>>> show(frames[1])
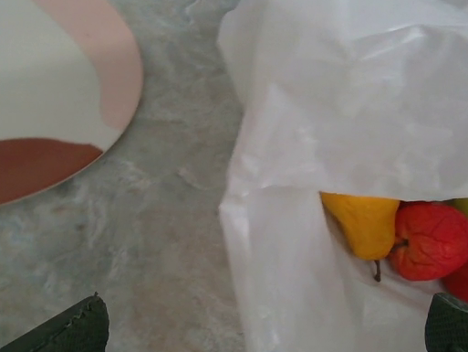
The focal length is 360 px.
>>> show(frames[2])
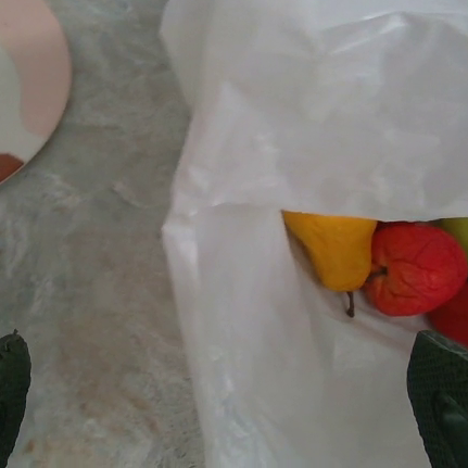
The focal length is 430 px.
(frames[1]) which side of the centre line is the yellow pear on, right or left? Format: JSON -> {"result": "right"}
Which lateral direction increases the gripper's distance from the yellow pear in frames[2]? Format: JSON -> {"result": "left"}
